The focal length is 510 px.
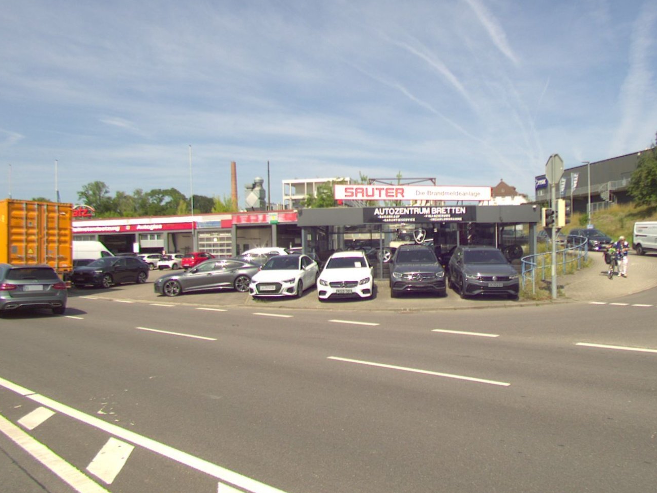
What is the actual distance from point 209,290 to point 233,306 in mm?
3562

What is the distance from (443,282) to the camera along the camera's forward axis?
16397 mm

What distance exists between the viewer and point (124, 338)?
35.3 feet

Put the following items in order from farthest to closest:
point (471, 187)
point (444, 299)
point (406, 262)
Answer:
point (471, 187), point (406, 262), point (444, 299)

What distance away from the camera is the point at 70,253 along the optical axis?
2235 centimetres

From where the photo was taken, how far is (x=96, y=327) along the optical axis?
12523 millimetres

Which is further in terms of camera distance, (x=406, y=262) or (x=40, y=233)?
(x=40, y=233)

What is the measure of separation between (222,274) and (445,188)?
11.4 meters

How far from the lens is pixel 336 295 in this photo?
53.8 feet

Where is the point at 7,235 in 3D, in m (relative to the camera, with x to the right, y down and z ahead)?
(-12.78, -0.44, 21.46)

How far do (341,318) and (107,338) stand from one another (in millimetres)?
5712

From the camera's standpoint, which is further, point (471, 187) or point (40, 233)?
point (471, 187)

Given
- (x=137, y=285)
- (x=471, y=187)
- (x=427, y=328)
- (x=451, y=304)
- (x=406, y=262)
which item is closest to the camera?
(x=427, y=328)

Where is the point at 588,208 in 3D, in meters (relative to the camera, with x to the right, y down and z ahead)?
(39.81, -5.63, 74.75)

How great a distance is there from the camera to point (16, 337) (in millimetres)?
10910

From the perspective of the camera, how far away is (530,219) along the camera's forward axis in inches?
862

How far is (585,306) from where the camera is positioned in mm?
14475

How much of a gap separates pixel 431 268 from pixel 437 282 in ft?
1.93

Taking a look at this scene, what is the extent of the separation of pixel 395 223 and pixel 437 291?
625cm

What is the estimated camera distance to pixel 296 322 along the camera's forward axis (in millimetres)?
13062

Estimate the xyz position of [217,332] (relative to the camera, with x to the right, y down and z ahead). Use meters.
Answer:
(-2.38, 1.83, 11.29)

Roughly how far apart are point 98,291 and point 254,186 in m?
39.4
